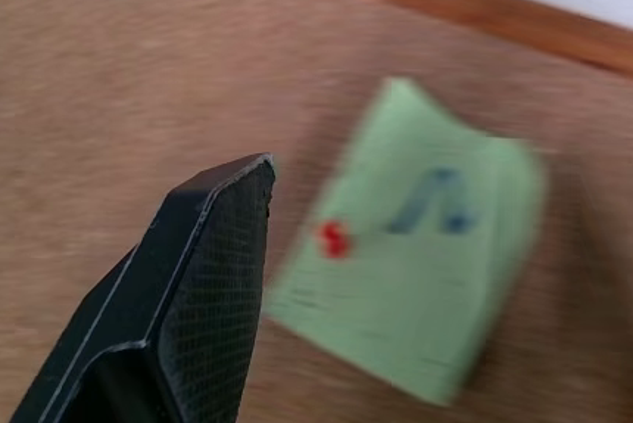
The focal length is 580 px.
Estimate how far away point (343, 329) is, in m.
0.136
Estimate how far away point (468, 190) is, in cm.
15.6
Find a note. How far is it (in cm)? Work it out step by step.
Location: (412, 238)
Endpoints: (321, 190), (507, 291)
Size in pixels = sqrt((507 - 321)^2 + (291 - 190)^2) = 212 px
Actual size: about 5.6 cm
Distance from the camera = focal length * actual size / size in pixels = 580 * 5.6 / 212 = 15.3 cm
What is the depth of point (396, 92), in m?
0.177
